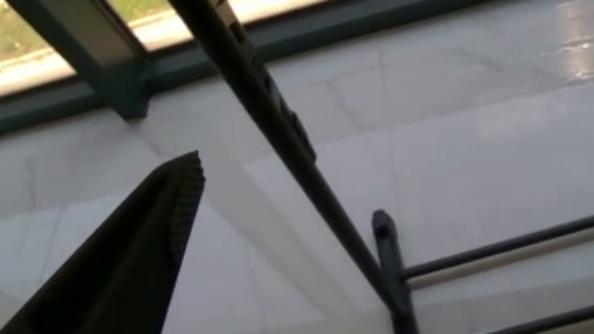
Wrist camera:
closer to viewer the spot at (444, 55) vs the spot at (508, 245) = The spot at (508, 245)
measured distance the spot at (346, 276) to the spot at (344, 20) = 51 cm
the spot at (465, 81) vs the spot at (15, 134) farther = The spot at (15, 134)
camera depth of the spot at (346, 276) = 87 cm
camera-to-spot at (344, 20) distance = 108 cm
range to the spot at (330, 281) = 88 cm
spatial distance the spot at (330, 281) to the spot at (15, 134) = 88 cm
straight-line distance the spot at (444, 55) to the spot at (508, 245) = 42 cm
